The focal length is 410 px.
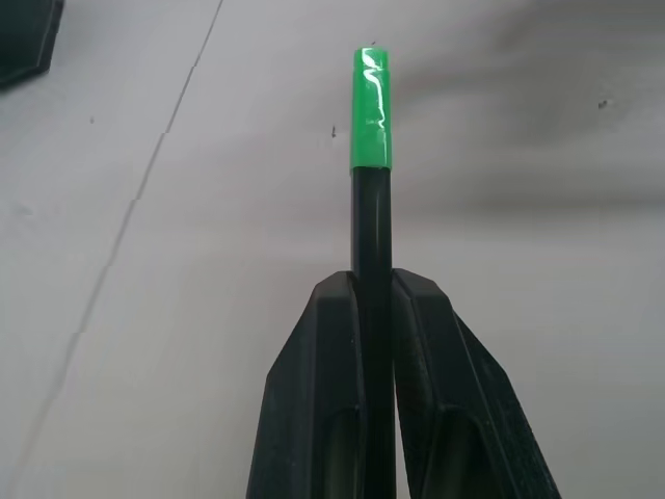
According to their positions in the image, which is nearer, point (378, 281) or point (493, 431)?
point (493, 431)

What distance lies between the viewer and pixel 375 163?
3.76 inches

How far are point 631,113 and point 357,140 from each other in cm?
16.0

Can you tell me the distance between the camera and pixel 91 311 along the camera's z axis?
9.05 inches

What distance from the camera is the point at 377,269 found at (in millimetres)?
89

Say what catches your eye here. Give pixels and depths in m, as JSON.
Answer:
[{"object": "bright green cap", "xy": [372, 109], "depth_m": 0.100}, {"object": "thin black marker", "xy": [370, 234], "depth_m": 0.092}]

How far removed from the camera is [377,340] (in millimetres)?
84

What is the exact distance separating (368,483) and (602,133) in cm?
18.6

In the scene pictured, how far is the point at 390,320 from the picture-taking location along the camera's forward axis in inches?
3.33

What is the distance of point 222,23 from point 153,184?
15.5cm

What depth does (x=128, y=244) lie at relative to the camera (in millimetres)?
246

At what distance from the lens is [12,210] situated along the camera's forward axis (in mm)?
298

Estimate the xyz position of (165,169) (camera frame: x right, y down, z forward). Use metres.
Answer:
(-0.109, -0.053, 0.267)

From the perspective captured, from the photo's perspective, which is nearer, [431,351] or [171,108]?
[431,351]

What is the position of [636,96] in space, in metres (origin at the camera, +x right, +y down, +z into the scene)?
(0.141, -0.072, 0.188)

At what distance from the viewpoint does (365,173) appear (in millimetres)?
96

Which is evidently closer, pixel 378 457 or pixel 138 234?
pixel 378 457

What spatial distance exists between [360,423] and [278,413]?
0.012 m
